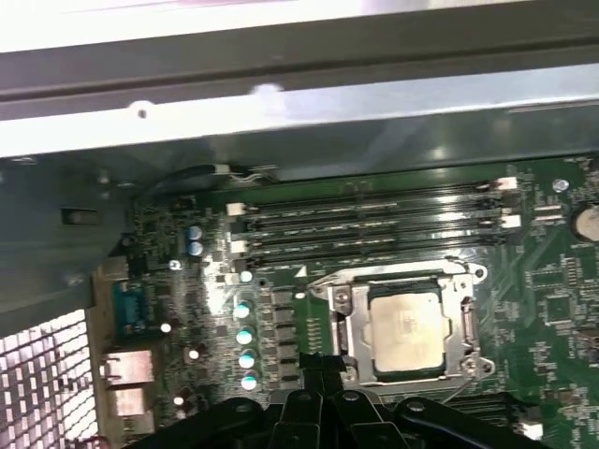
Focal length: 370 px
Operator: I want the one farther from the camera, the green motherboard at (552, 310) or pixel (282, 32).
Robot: The green motherboard at (552, 310)
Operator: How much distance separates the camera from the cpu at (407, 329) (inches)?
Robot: 8.3 inches
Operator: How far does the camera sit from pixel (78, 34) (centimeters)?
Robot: 6.9 centimeters
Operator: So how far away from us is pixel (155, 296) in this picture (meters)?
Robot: 0.221 meters
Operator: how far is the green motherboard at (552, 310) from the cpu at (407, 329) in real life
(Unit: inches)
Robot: 3.6 inches
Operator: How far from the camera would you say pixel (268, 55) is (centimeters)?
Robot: 6.7 centimeters
